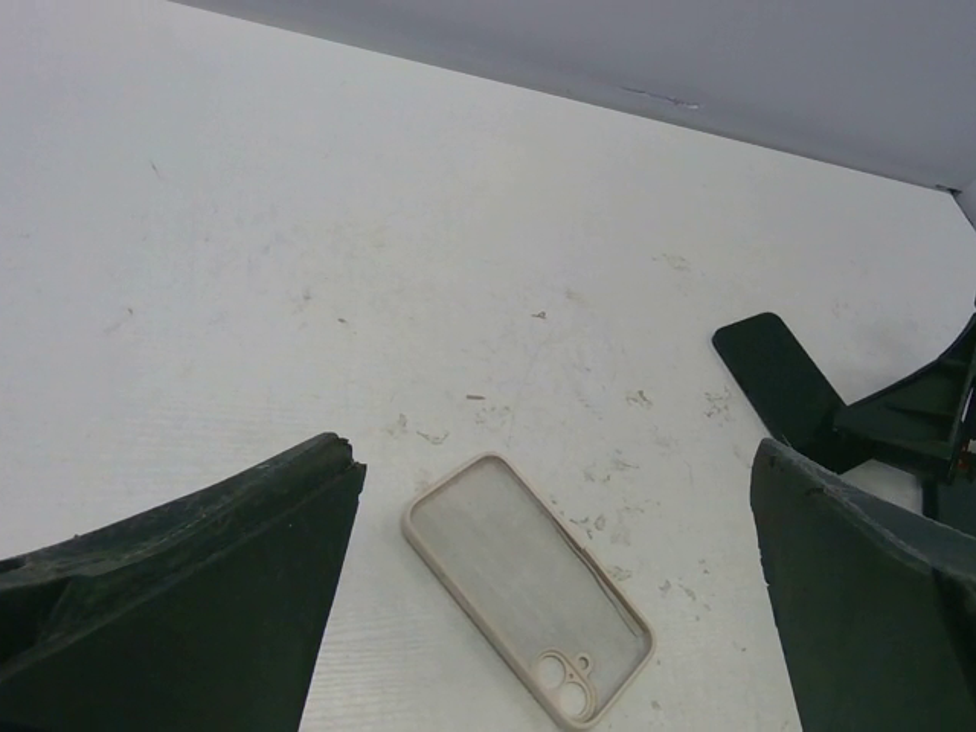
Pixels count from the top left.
* **the beige phone case at (528, 583) separation from fingertips (inches):** 9.6
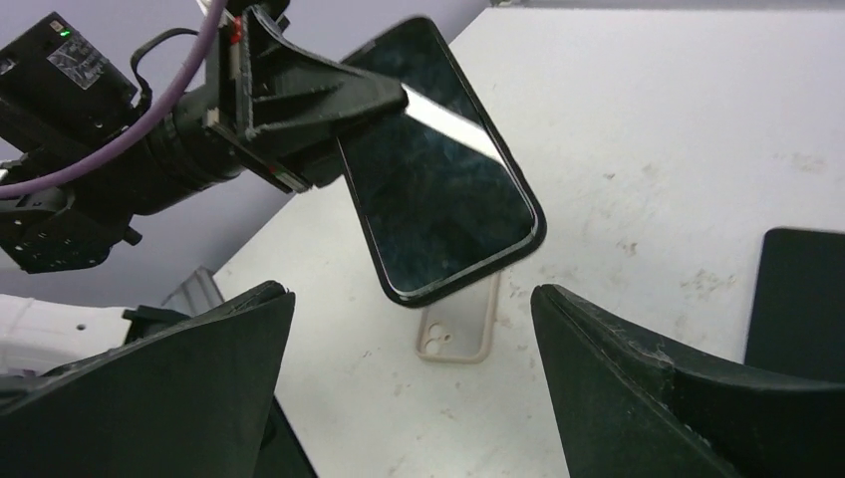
* **the black phone case at (423, 299) separation from fingertips (inches):** 1.2
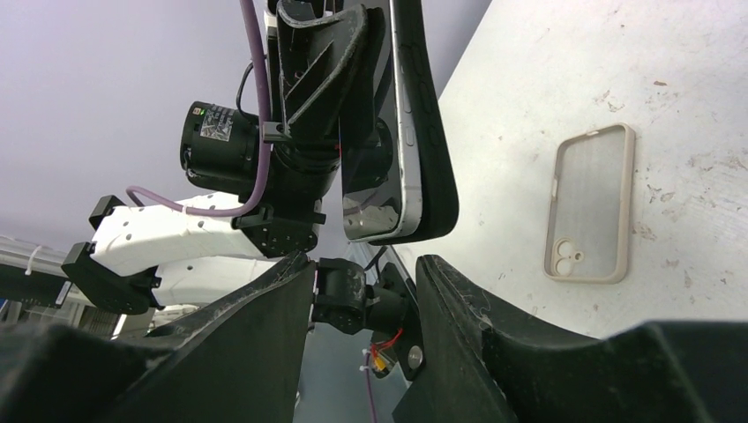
* **the black phone case at (440, 215) separation from fingertips (inches):** 1.4
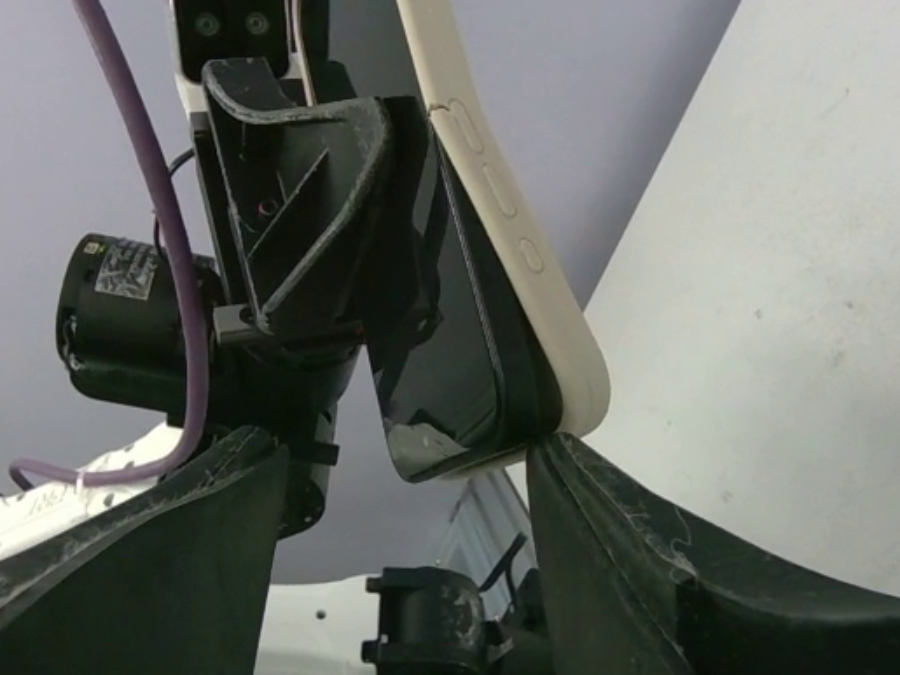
* **the black phone at (463, 373) separation from fingertips (inches):** 0.7
